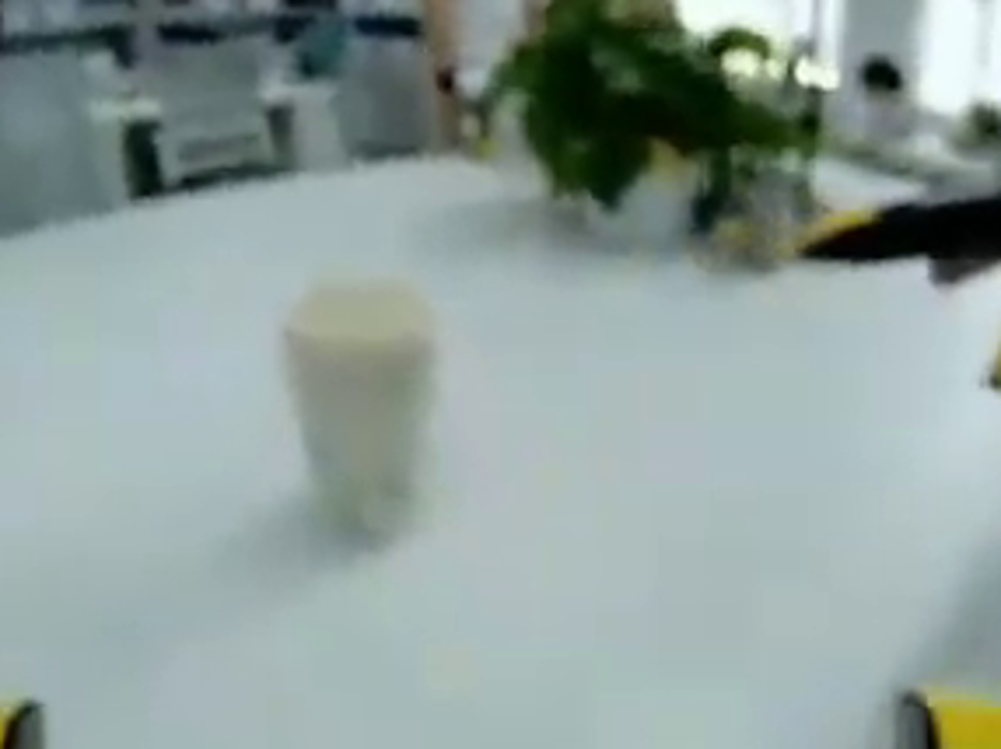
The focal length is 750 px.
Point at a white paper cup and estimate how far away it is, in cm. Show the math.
Position in the image: (355, 337)
Edge pixels: (295, 411), (428, 411)
Span in pixels = 428 - 295 = 133 px
Physical span ~ 6.1 cm
Depth = focal length * physical span / span in pixels = 750 * 6.1 / 133 = 34.4 cm
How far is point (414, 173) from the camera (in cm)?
124.7
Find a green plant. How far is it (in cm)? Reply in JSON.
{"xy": [621, 89], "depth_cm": 69.5}
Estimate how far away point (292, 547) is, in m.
0.358
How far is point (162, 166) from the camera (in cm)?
262.2
